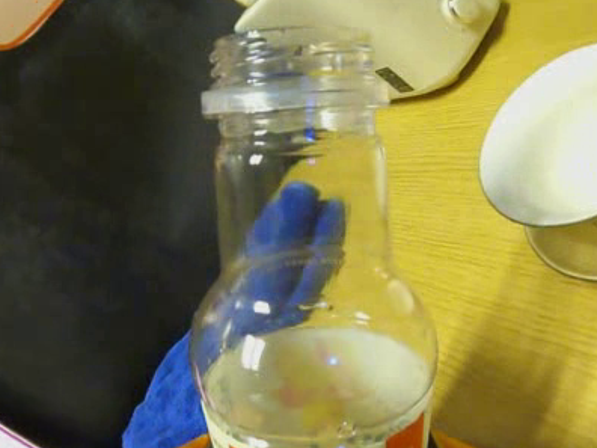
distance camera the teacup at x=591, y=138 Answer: 150 mm.
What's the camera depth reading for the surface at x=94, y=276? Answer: 467 mm.
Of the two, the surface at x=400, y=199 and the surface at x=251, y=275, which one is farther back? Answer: The surface at x=400, y=199.
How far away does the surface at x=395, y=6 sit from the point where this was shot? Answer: 290 mm.
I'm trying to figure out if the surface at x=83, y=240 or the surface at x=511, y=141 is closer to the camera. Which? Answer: The surface at x=511, y=141.
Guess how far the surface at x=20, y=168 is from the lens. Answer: 419 mm.
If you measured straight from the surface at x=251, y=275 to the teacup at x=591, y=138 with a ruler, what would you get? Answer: 136 mm.
